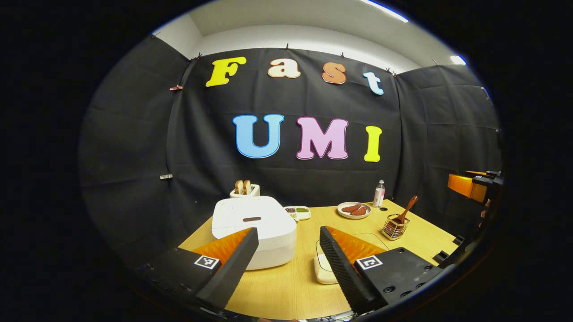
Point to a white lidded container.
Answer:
(323, 270)

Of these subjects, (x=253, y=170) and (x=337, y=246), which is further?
(x=253, y=170)

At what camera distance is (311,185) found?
0.881 metres

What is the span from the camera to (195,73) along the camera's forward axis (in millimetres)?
759

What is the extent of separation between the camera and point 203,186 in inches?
33.62

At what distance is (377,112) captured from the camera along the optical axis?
33.97 inches

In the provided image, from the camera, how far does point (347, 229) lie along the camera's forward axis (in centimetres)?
54.7

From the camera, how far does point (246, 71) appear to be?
2.718 feet

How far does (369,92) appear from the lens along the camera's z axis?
862 mm

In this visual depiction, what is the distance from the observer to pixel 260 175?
34.76 inches

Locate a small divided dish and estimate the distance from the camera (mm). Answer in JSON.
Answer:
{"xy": [298, 212], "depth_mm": 743}

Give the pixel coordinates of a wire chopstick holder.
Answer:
(394, 228)

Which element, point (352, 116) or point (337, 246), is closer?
point (337, 246)

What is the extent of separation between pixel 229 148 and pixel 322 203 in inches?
28.34

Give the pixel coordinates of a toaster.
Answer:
(254, 191)

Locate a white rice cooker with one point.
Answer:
[254, 222]

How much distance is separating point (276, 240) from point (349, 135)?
84.3 centimetres

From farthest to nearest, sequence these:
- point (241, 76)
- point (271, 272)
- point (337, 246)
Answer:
point (241, 76)
point (271, 272)
point (337, 246)

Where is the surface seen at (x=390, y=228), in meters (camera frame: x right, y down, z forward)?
(0.429, 0.300, 0.418)

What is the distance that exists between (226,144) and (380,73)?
1.523m

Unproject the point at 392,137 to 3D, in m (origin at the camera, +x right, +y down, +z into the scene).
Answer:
(0.816, -0.236, 0.870)

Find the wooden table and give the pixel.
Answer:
(295, 290)

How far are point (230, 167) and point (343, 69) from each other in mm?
1227
